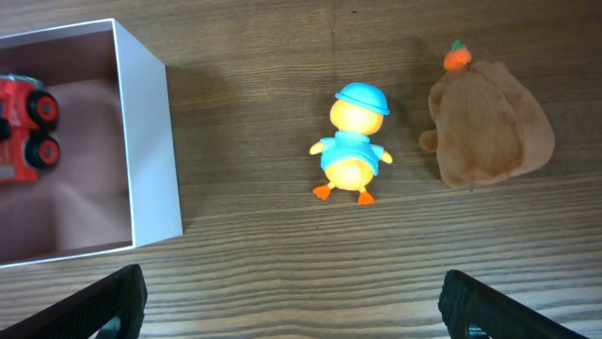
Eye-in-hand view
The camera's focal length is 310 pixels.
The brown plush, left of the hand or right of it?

Right

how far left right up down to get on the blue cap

Right: 5.6 centimeters / up: 1.7 centimeters

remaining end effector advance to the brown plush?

About 16.1 centimeters

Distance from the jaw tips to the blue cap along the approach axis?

About 21.2 centimeters

